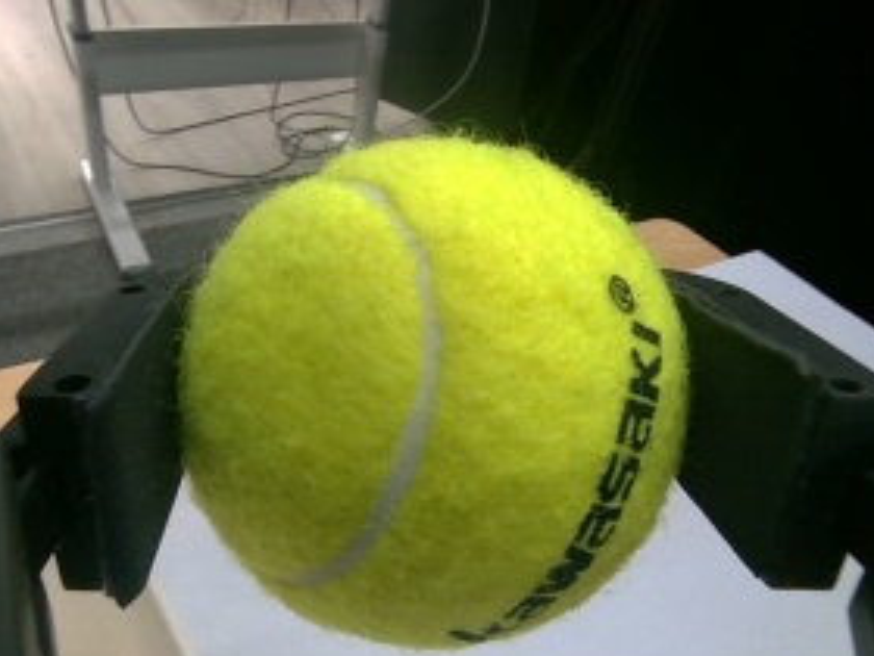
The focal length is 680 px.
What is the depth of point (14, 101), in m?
2.056
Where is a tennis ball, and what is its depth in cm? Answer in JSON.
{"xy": [435, 342], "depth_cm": 5.9}
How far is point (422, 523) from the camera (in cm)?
6.1
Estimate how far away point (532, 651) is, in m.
0.317
